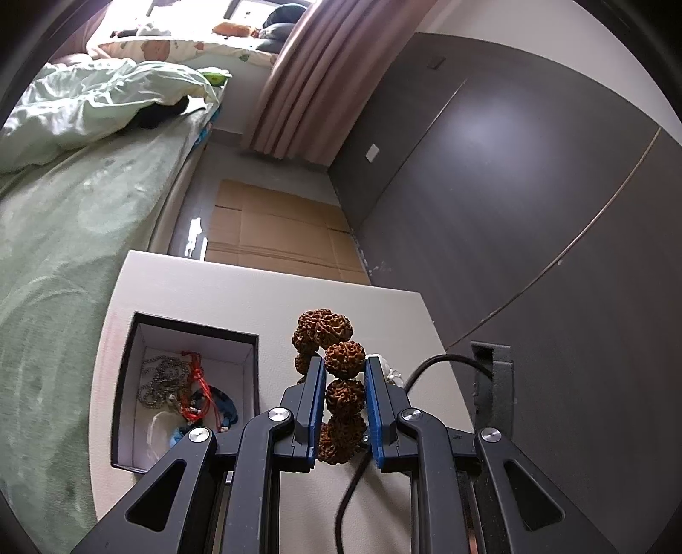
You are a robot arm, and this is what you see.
Query: Is the camera closer to the spot at pixel (x=273, y=150) than to the spot at pixel (x=350, y=423)?
Result: no
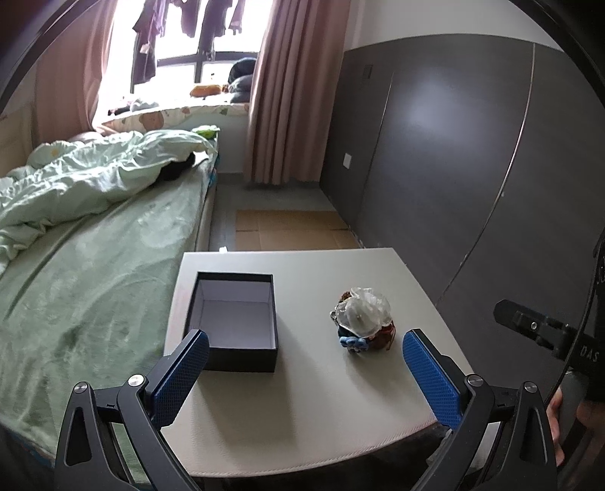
Query: Is the camera closer to the spot at pixel (x=124, y=356) than to the spot at pixel (x=427, y=166)?
Result: yes
